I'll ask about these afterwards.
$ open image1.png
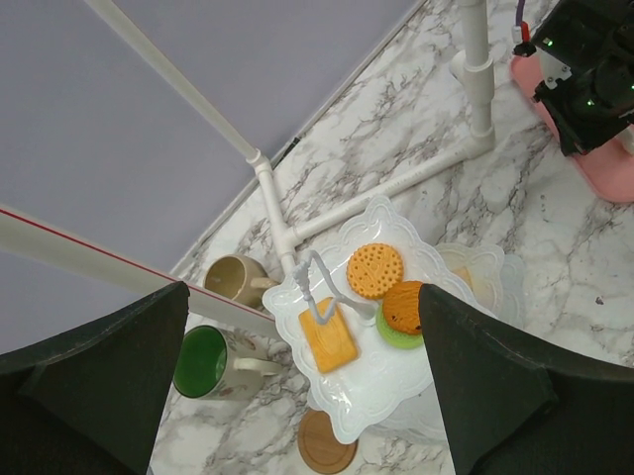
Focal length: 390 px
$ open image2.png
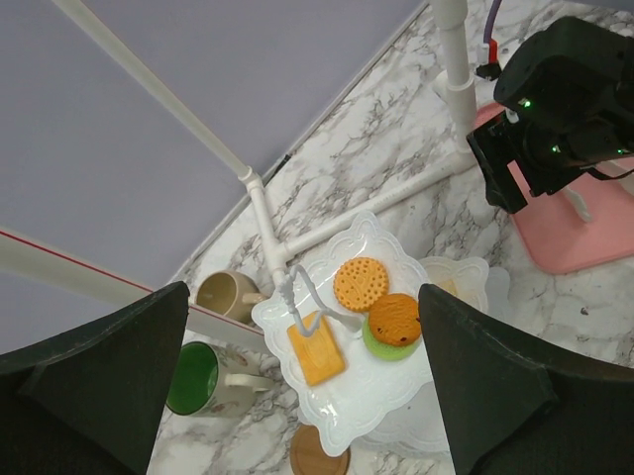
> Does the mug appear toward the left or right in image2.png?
Left.
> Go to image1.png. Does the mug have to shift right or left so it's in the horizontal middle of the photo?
Right.
